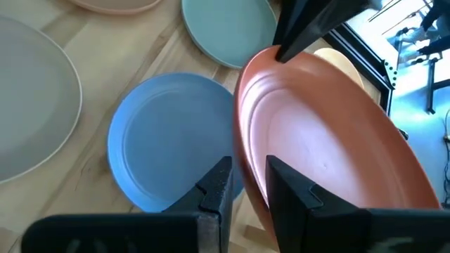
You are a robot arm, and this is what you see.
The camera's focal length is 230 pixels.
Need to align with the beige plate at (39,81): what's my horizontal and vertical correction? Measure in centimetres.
Left: 23.0 centimeters and up: 1.4 centimeters.
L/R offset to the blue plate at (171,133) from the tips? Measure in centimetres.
Left: 9.2 centimeters.
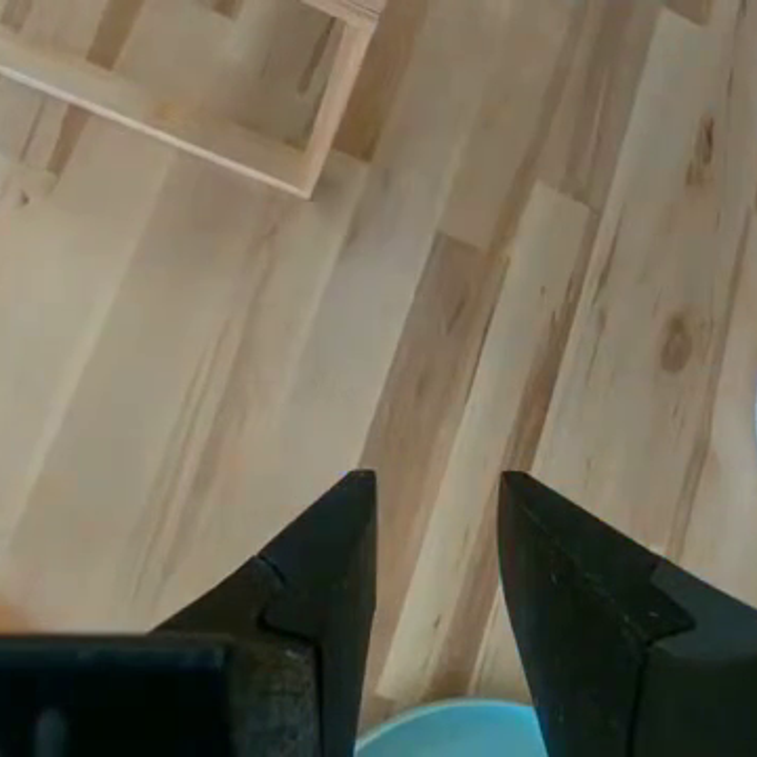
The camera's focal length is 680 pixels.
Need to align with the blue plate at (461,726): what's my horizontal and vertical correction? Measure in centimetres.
Right: 2.6 centimeters and down: 20.8 centimeters.
